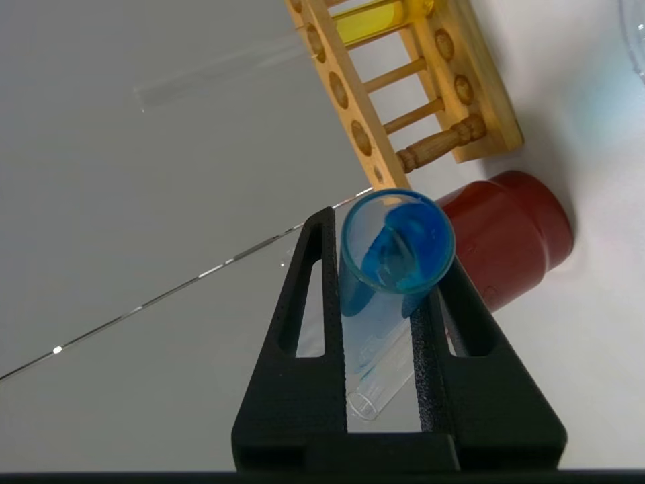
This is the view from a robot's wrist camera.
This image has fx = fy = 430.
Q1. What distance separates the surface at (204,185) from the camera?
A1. 44 cm

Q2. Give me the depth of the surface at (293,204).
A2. 46 cm

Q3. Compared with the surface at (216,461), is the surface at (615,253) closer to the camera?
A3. yes

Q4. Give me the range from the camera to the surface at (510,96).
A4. 25 cm

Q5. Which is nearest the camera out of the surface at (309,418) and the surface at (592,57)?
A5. the surface at (309,418)

